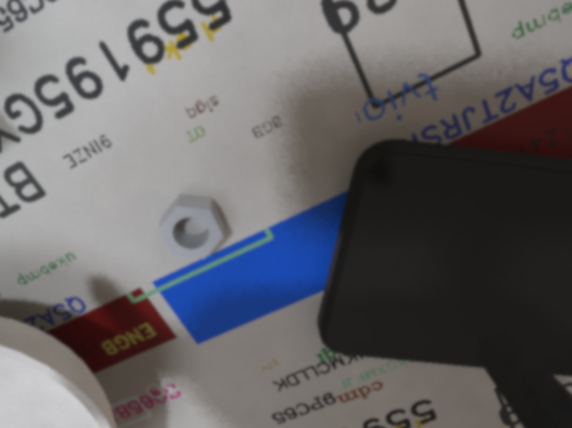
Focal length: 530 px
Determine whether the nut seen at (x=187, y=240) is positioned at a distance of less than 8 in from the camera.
yes

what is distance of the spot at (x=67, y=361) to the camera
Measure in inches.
5.6

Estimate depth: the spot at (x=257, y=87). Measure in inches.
5.5

